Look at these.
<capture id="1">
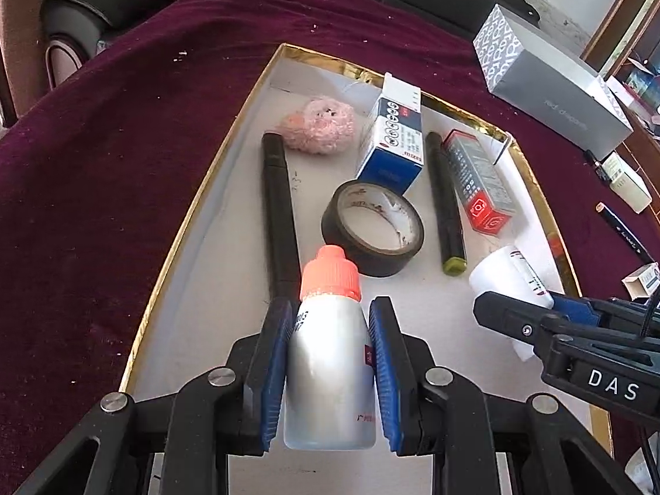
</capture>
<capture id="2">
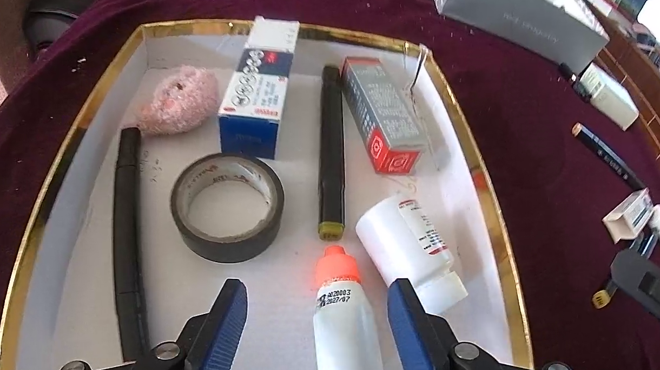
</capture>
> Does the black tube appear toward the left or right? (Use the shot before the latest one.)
right
